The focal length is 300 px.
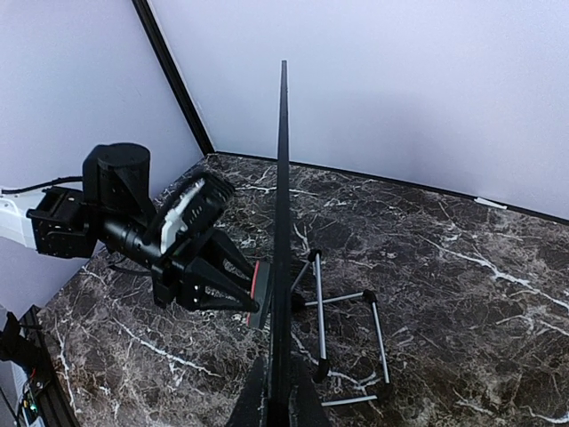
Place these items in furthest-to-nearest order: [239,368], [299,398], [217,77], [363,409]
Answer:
1. [217,77]
2. [239,368]
3. [363,409]
4. [299,398]

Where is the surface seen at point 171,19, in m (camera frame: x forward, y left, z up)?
(0.669, 0.283, 0.524)

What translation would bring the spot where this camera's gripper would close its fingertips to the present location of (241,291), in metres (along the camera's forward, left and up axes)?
(0.197, 0.035, -0.023)

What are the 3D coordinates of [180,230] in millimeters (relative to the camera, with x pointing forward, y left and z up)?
(275, 89, -15)

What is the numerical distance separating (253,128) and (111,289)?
52.9 centimetres

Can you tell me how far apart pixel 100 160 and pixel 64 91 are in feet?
1.81

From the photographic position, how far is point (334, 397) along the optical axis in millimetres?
316

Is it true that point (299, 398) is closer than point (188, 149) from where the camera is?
Yes

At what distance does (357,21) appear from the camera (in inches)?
16.74

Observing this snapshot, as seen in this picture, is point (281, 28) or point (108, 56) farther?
point (108, 56)

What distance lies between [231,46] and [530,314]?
2.493 ft

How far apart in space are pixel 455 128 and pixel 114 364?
71.4 cm

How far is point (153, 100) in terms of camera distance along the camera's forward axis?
0.81m

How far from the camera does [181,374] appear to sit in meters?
0.39

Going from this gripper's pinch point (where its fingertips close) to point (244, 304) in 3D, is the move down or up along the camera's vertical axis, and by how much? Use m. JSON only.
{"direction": "down", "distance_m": 0.036}

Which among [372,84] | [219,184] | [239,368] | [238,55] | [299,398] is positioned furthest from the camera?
[238,55]

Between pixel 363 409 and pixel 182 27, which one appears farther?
pixel 182 27

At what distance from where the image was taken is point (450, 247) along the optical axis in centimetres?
41.9

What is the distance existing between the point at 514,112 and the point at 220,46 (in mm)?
631

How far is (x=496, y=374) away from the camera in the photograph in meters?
0.26

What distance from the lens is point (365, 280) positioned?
429 mm

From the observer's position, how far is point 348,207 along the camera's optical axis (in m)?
0.56

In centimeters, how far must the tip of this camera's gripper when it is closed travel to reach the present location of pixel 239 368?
33.4

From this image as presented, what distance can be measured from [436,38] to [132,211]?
480mm

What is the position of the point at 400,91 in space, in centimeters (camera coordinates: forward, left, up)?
(46.9, -21.5, 21.3)

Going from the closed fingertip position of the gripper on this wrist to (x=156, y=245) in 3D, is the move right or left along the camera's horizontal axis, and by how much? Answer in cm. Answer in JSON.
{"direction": "left", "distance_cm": 12.2}

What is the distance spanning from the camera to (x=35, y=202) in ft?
0.92
